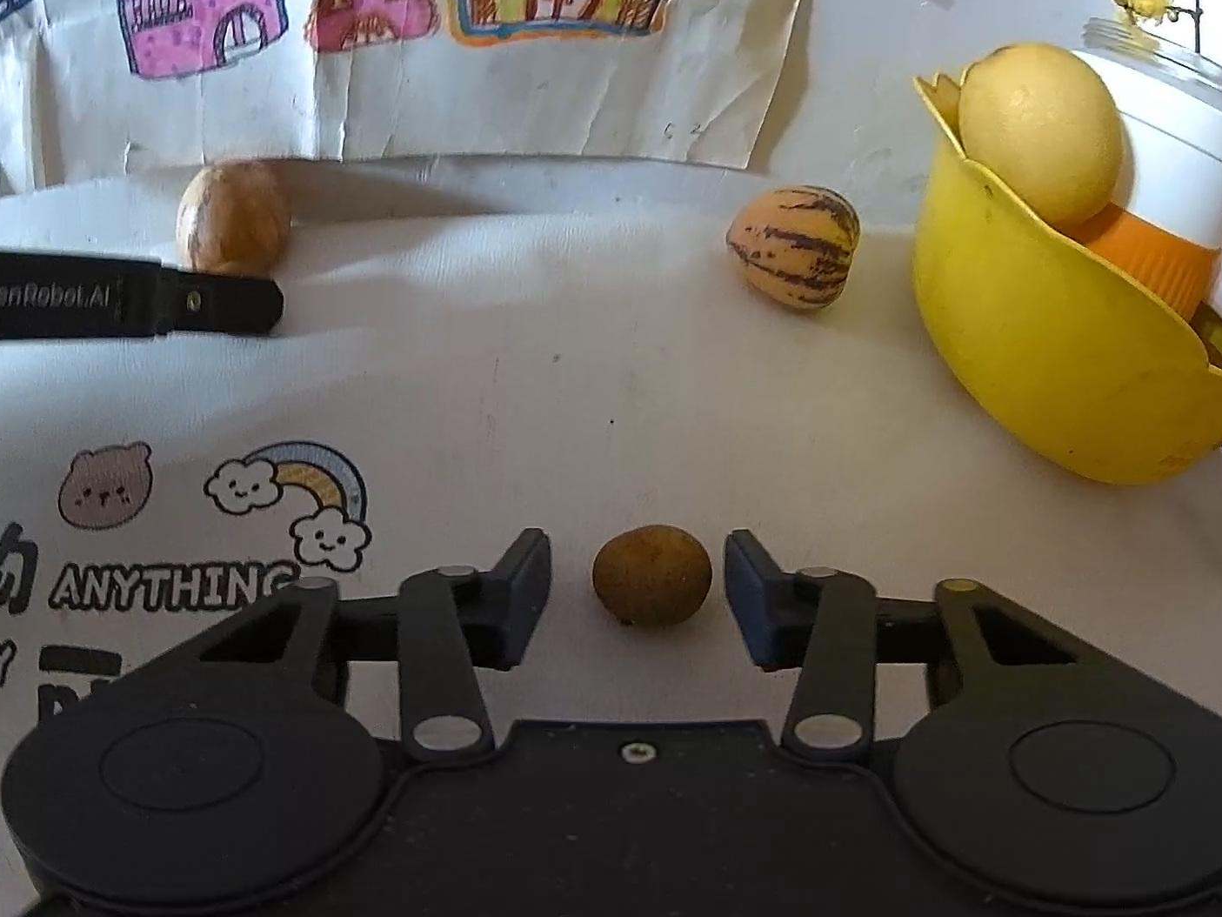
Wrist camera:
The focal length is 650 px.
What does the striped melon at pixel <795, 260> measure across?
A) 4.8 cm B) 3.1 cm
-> A) 4.8 cm
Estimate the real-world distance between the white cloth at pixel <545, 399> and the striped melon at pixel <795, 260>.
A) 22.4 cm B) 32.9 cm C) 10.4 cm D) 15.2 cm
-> C) 10.4 cm
